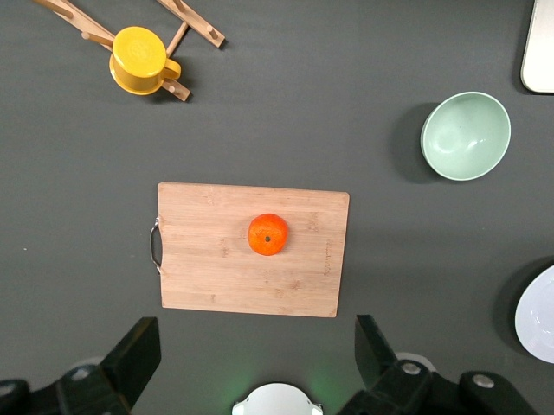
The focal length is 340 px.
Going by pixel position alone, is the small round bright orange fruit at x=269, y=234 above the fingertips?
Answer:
Yes.
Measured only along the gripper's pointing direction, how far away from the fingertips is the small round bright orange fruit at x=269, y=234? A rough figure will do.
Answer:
0.37 m.
